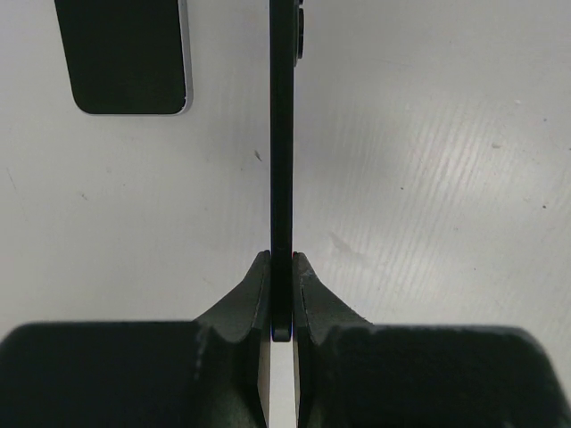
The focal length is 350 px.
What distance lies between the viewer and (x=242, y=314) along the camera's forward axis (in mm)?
83

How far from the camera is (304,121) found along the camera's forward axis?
0.200 meters

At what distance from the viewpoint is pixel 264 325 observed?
0.080 metres

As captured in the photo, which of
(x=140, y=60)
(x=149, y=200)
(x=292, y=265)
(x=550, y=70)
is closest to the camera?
(x=292, y=265)

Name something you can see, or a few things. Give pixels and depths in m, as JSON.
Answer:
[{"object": "black phone", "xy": [282, 133], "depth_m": 0.111}, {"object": "dark slab", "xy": [125, 53], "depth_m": 0.201}, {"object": "desk", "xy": [428, 178], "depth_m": 0.199}]

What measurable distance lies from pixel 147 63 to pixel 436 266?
0.209 m

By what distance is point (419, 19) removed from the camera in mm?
175

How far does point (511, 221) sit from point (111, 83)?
24.8cm

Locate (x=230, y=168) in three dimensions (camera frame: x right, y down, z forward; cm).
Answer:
(-3.5, -3.2, 21.7)

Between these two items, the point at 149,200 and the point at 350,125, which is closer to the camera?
the point at 350,125

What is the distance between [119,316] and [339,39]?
24.7cm

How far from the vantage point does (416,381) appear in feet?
0.101

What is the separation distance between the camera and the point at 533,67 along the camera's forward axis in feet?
0.569

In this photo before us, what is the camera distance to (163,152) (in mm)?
221

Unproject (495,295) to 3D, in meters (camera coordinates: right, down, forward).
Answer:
(0.127, 0.047, 0.213)

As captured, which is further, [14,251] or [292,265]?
[14,251]

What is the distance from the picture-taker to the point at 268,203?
219mm

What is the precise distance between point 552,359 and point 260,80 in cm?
24.9
